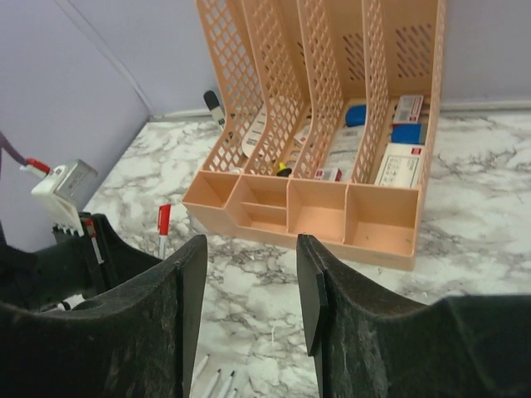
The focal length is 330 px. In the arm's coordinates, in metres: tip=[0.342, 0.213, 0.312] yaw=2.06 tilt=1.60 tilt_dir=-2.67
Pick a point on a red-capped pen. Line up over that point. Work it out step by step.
Red-capped pen: pixel (163, 224)
Going straight down, the gripper lands at: (351, 381)
Offset right in the image ~ -0.191 m
Offset up in the image ~ 0.177 m
Image right, in the arm's axes = (cos(yaw), sin(yaw)) = (cos(2.06), sin(2.06)) = (-0.470, 0.883)
Image up, in the arm's axes = (-sin(yaw), cos(yaw)) = (-0.883, -0.470)
Move = offset right * image right + offset up * image up = -0.191 * (-0.470, 0.883) + 0.177 * (-0.883, -0.470) = (-0.067, -0.252) m
Target = tip + move = (0.342, 0.213) + (-0.067, -0.252) = (0.275, -0.039) m
Length of the move = sqrt((-0.067)**2 + (-0.252)**2) = 0.261 m
Lined up before the move (within 0.02 m)? 0.261 >= 0.02, so no
